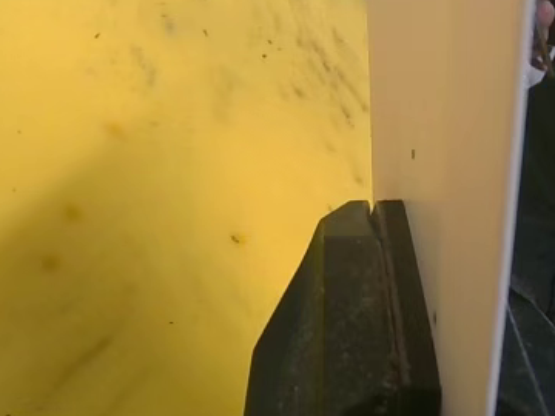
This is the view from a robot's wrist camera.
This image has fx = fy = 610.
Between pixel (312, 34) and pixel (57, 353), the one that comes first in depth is pixel (57, 353).
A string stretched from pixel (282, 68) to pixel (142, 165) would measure 10.2 cm.
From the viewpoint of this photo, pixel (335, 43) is 30.0 cm away.
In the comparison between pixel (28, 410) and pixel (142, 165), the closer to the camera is pixel (28, 410).
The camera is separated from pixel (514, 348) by 6.5 cm.
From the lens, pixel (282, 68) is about 25.3 cm away.
